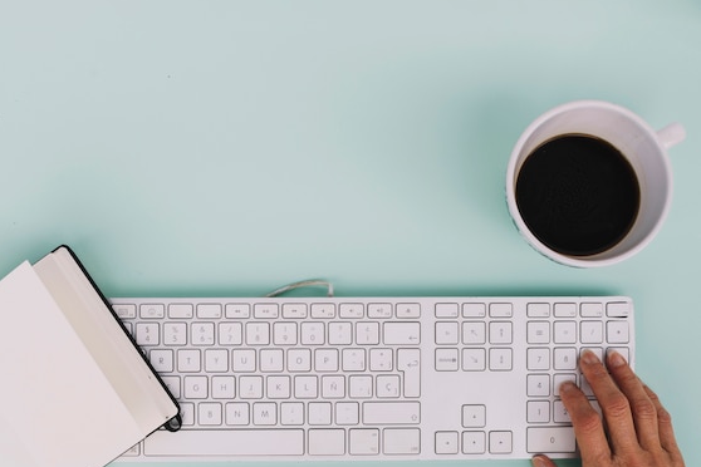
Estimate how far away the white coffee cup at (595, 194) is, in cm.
61.9
